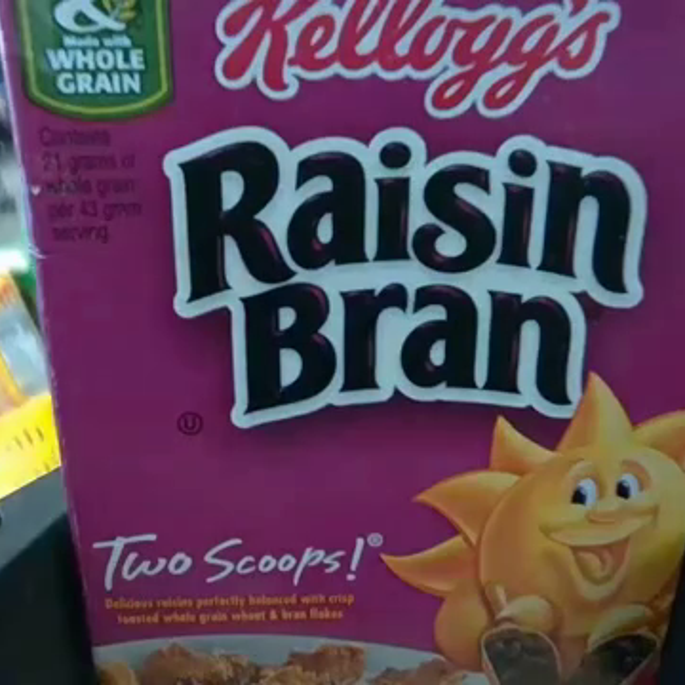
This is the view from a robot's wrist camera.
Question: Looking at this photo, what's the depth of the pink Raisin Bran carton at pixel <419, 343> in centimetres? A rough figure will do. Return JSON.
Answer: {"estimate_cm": 6}

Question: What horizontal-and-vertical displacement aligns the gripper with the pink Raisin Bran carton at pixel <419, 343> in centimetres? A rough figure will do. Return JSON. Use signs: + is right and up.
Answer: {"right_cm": 0, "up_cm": 3}

